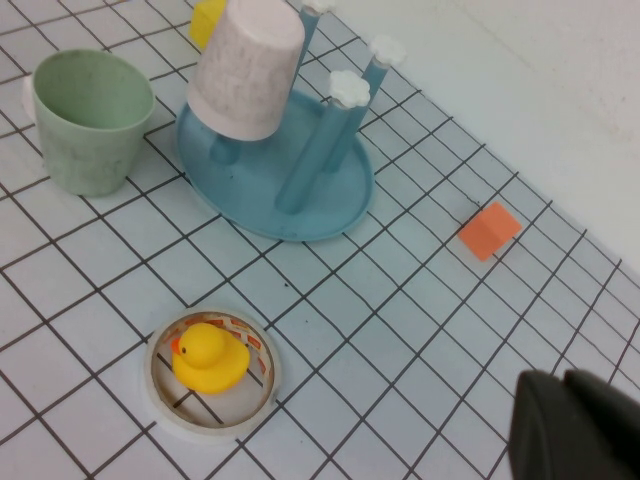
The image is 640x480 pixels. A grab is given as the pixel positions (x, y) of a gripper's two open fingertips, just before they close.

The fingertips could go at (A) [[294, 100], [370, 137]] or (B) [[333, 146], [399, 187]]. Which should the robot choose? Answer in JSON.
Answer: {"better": "A", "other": "misses"}

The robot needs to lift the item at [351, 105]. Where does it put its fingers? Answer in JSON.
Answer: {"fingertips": [[301, 97], [366, 135]]}

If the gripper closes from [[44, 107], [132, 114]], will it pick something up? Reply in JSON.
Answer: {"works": false, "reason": "too_narrow"}

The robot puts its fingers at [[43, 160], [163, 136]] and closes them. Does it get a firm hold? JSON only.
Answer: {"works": true}

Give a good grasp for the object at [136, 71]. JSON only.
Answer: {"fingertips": [[19, 105], [158, 131]]}

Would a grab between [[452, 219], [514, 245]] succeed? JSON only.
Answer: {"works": true}

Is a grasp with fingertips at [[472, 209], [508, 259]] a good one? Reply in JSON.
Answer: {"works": true}

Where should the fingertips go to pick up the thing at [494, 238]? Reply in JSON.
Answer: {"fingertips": [[464, 206], [504, 271]]}

